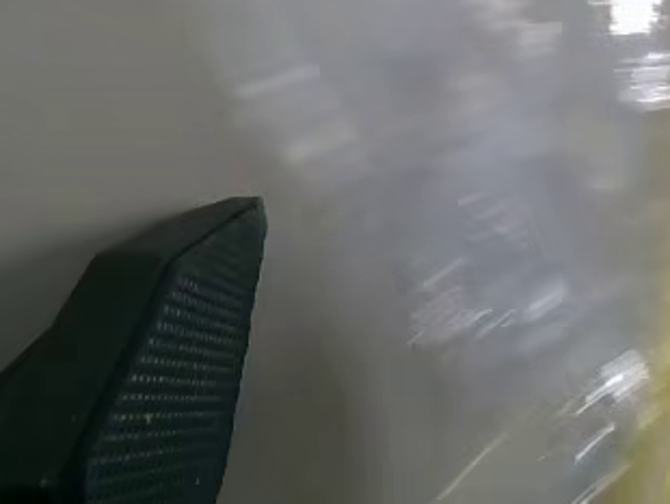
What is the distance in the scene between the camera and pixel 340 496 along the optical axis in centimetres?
9.8

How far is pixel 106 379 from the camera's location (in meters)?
0.067

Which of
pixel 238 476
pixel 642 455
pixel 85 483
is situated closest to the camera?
pixel 85 483

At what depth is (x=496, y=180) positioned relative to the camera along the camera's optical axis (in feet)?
0.437

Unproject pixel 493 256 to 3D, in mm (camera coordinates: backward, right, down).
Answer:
(-127, 24, 1)

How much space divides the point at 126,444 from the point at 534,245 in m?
0.084

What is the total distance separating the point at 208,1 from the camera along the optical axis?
108 millimetres

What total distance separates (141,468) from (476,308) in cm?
6.2

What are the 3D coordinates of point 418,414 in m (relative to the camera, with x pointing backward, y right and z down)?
(-0.110, 0.011, 0.020)

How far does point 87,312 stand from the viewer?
0.243 feet

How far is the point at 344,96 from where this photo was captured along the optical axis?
0.121 metres

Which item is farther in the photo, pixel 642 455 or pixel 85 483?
pixel 642 455

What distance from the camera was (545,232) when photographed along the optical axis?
0.136m

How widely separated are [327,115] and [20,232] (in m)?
0.046

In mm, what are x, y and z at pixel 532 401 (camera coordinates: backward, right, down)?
(-122, 28, 21)

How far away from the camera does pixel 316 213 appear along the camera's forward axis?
0.110m

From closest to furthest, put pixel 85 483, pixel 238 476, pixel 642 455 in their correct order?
pixel 85 483 → pixel 238 476 → pixel 642 455

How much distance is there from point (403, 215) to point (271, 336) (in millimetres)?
29

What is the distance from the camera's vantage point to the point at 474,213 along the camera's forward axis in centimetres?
12.7

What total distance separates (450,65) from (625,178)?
1.82 inches

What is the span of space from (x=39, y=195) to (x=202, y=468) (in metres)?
0.031
